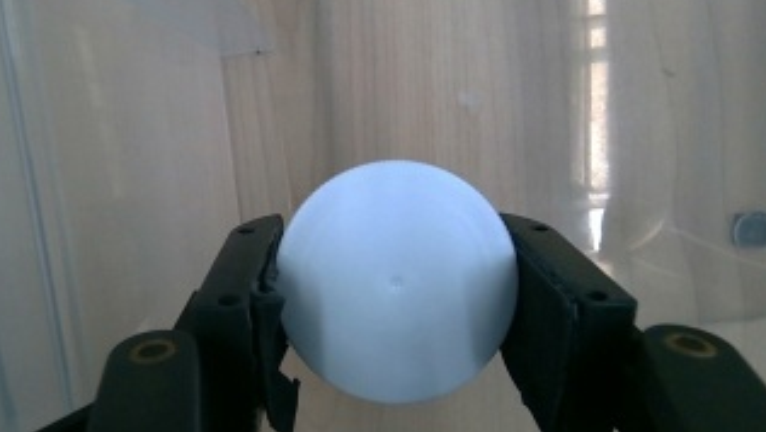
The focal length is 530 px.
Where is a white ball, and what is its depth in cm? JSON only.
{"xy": [396, 258], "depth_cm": 8.6}
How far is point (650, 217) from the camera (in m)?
0.152
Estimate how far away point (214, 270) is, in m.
0.084
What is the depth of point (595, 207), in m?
0.151
